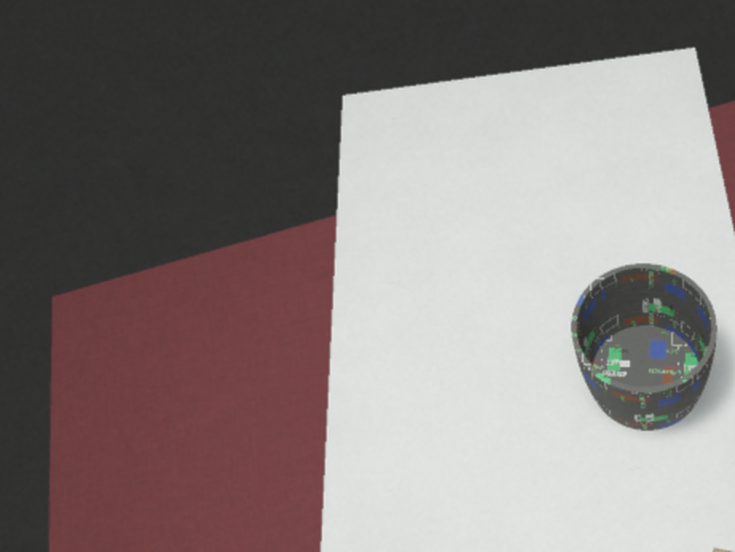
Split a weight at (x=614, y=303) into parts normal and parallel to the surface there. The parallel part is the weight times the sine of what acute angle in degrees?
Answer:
86°
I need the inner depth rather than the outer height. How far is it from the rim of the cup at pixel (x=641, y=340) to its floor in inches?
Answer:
2.8 in
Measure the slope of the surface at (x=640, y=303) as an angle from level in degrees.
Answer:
84°
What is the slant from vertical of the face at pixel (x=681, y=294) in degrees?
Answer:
2°
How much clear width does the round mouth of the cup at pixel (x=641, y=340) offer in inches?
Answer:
3.3 in
